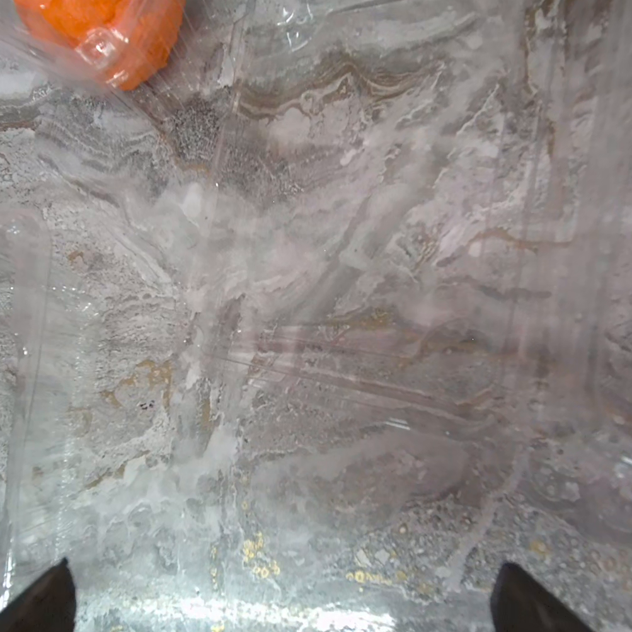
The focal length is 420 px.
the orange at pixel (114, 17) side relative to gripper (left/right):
left
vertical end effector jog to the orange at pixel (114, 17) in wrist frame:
12 cm up
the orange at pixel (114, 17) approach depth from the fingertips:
14 cm
